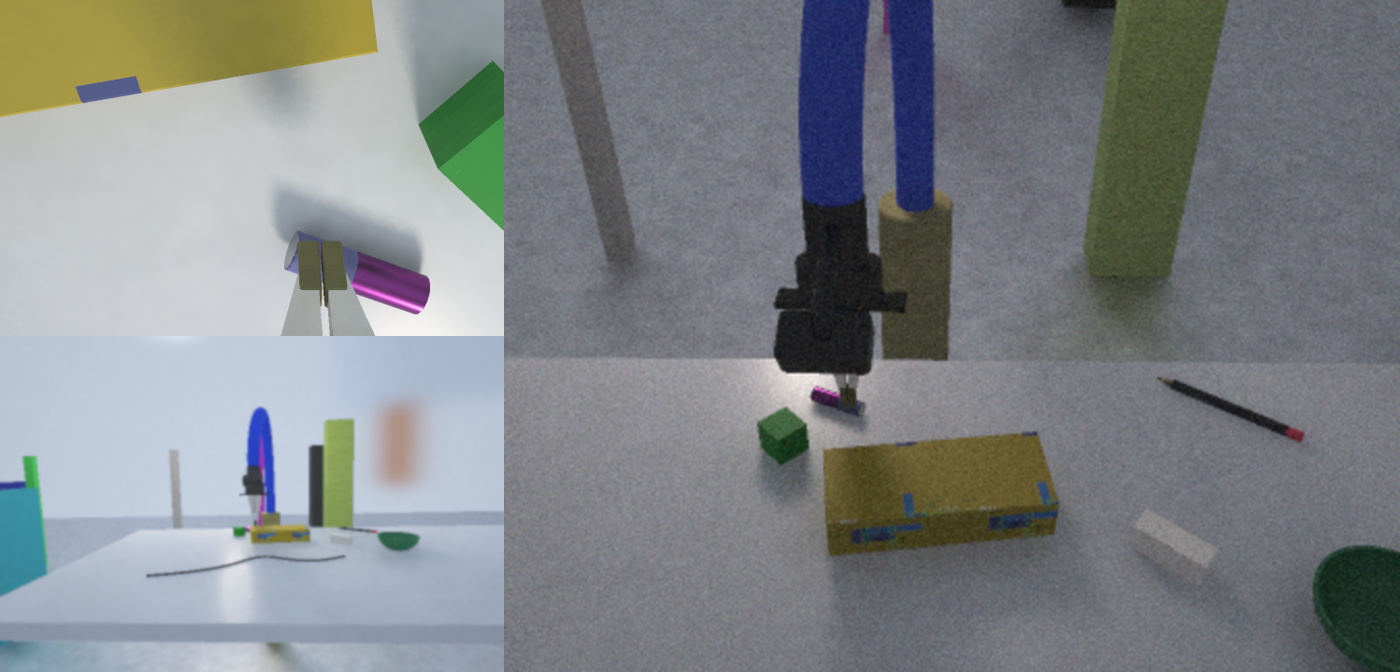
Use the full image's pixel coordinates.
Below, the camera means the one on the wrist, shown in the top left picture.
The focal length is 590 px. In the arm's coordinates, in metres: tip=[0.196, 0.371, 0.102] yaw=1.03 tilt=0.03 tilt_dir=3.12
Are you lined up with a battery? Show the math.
Battery: at (372, 277)
Spot straight below the gripper: (317, 205)
Error right in the image ≈ 0.018 m
Error up in the image ≈ -0.021 m
Image right, in the arm's axes = (cos(yaw), sin(yaw)) = (cos(1.03), sin(1.03)) = (0.515, 0.857)
Image up, in the arm's axes = (-sin(yaw), cos(yaw)) = (-0.857, 0.515)
Move = error right × image right + error up × image up = 0.018 × (0.515, 0.857) + (-0.021) × (-0.857, 0.515) = (0.027, 0.005) m
New position = tip + move = (0.196, 0.371) + (0.027, 0.005) = (0.223, 0.376) m
Length of the move = √(0.027² + 0.005²) = 0.027 m
Lined up (within 0.02 m)? 0.027 ≥ 0.02, so no
